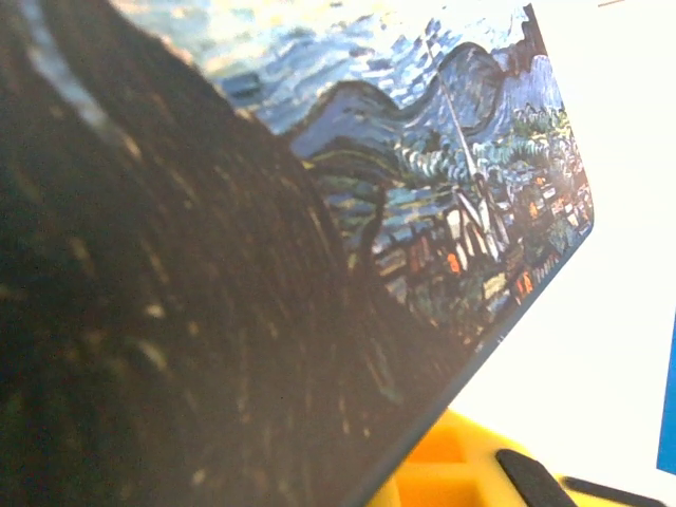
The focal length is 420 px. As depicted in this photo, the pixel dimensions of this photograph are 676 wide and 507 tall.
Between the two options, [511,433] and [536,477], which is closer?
[536,477]

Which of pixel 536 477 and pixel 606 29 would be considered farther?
pixel 606 29

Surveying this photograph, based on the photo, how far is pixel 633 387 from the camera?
1.832 ft

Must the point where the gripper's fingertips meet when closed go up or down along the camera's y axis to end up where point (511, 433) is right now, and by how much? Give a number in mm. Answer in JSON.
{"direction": "down", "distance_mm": 163}

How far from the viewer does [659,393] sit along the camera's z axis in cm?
54.1

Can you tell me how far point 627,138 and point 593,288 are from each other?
0.715 feet

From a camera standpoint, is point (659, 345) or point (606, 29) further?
point (606, 29)

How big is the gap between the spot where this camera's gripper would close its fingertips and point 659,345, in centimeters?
62.5

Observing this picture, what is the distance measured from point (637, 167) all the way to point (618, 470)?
1.372ft

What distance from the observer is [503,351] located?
0.405m

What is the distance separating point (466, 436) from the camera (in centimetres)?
6.7

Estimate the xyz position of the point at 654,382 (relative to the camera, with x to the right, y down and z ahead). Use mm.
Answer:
(419, 172, 545)

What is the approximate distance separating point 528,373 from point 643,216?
0.288 meters

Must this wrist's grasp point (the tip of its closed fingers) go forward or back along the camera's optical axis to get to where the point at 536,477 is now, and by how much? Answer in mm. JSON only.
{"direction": "back", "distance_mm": 38}

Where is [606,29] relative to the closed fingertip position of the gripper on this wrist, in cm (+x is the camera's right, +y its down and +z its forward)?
(39.5, -36.6, 51.4)

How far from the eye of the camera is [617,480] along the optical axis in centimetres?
56.3

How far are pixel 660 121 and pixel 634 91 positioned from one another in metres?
0.058

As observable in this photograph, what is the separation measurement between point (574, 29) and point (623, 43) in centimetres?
16.3

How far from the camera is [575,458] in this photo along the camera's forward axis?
57.3 cm

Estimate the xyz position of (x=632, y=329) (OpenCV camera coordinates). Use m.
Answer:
(0.402, 0.104, 0.563)

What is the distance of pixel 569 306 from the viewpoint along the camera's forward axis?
1.827 ft

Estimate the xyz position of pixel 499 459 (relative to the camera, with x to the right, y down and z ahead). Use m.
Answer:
(0.023, 0.030, 0.060)

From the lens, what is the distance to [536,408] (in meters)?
0.520

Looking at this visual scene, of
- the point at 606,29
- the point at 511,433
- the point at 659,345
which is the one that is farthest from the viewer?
the point at 606,29

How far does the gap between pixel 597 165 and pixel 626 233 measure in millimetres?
108

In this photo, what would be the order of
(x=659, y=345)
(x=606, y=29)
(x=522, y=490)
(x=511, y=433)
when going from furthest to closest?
(x=606, y=29)
(x=659, y=345)
(x=511, y=433)
(x=522, y=490)

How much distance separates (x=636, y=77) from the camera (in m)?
0.582
